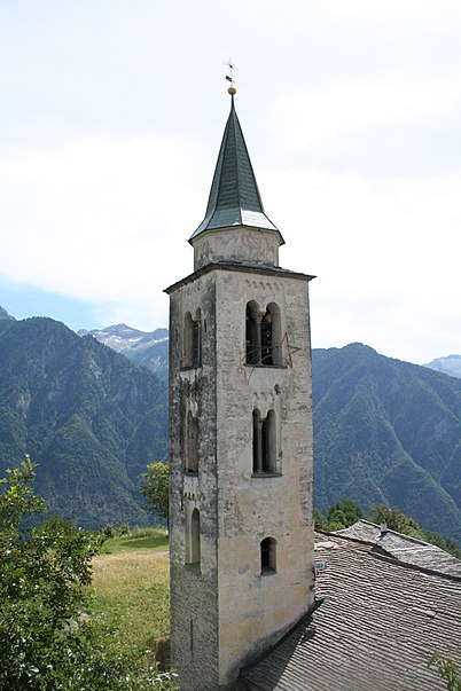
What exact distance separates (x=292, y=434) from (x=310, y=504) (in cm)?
205

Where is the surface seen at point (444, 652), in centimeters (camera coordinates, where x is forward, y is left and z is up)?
(1119, -439, -631)

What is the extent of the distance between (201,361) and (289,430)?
3.16m

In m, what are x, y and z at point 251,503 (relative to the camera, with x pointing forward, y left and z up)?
(14.48, -0.56, -4.20)

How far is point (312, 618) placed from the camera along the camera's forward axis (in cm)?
1472

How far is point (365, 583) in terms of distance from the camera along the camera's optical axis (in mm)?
15195

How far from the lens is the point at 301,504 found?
50.3 ft

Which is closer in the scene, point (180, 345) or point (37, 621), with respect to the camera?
point (37, 621)

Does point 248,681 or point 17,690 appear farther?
point 248,681

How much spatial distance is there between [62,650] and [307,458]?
27.8 ft

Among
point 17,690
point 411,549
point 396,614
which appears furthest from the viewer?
point 411,549

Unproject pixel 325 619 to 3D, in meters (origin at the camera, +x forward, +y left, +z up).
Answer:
(14.38, -2.50, -7.23)

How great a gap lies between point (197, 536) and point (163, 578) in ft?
57.1

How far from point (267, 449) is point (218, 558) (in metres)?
3.24

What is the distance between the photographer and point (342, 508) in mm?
58781

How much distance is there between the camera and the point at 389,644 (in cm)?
1209

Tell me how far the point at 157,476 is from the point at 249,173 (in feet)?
132

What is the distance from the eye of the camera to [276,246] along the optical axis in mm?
16453

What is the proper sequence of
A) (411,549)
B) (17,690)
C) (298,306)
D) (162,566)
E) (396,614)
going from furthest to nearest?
(162,566) > (411,549) > (298,306) > (396,614) > (17,690)

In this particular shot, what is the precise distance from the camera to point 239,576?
14.1m

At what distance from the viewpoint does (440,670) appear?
705cm

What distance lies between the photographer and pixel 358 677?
11.4 m

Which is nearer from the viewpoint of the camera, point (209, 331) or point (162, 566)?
point (209, 331)
